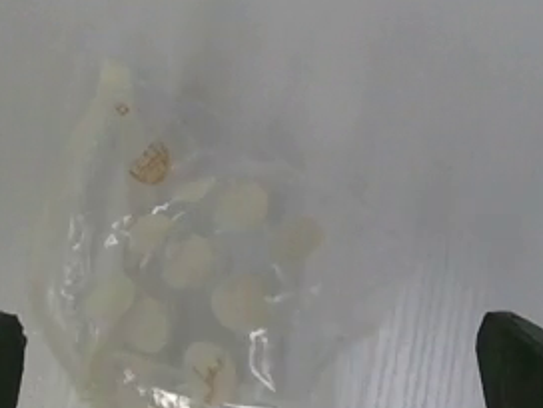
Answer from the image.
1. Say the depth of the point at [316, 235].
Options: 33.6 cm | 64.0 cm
33.6 cm
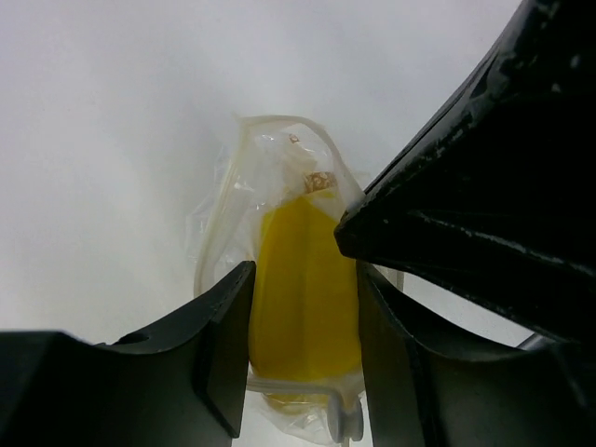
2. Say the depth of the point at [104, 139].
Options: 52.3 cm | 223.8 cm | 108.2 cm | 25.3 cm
25.3 cm
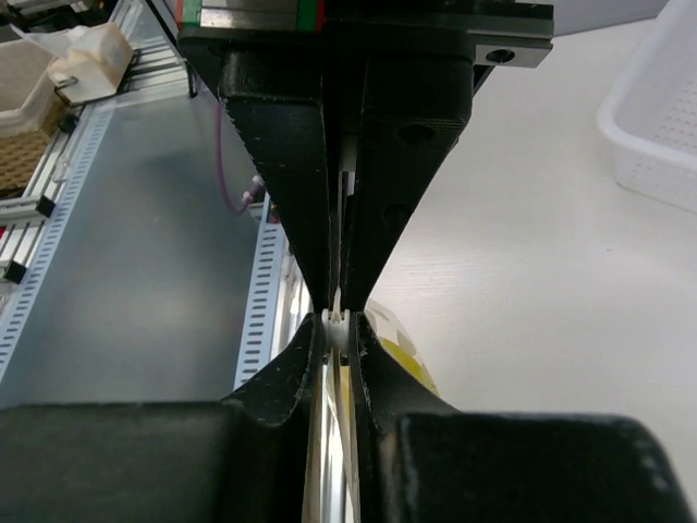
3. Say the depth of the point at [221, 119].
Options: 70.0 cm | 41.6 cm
70.0 cm
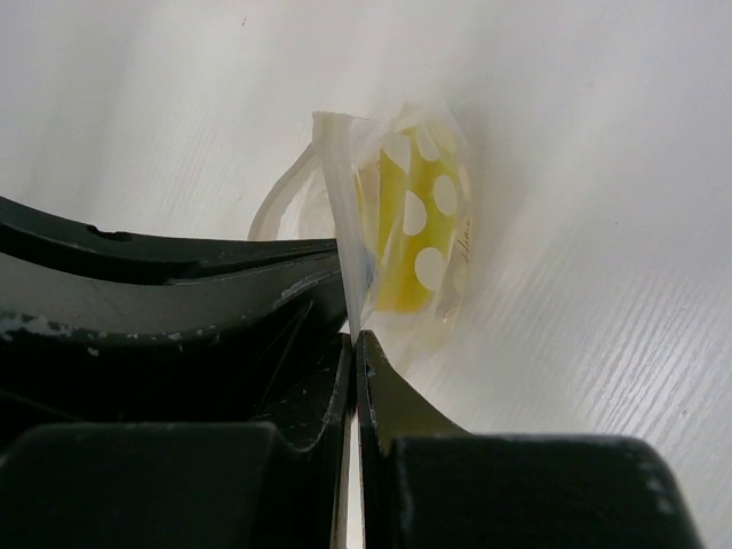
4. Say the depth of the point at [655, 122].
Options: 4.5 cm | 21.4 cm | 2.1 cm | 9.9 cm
21.4 cm
